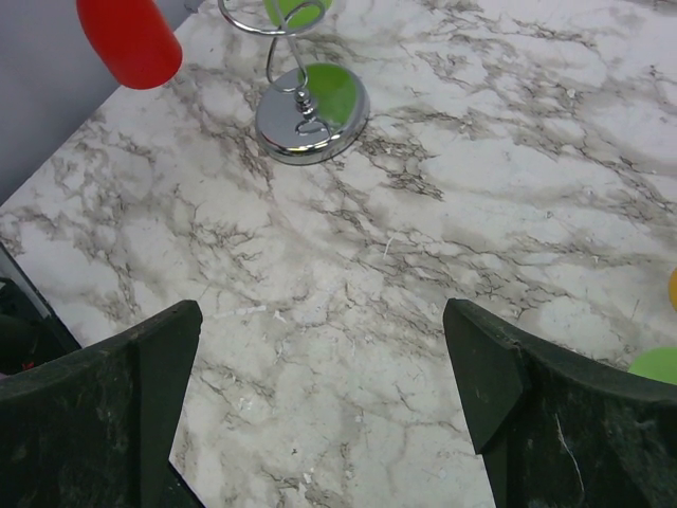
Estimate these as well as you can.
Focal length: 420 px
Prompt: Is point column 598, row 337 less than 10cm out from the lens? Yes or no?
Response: No.

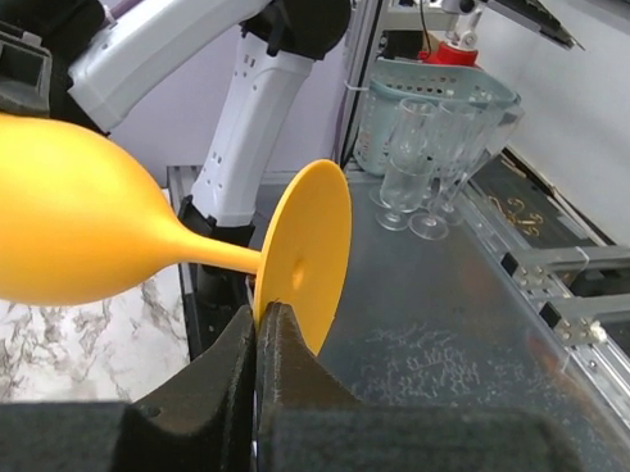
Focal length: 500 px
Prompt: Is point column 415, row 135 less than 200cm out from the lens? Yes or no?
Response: Yes.

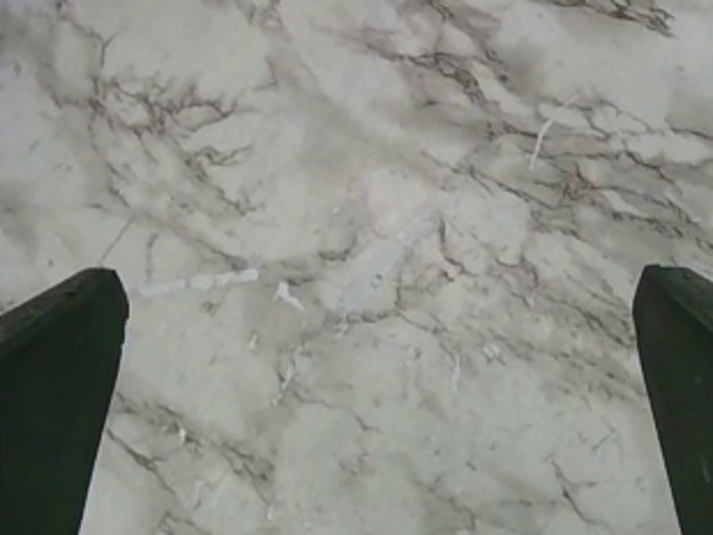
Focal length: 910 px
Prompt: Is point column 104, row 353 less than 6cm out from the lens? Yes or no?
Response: No.

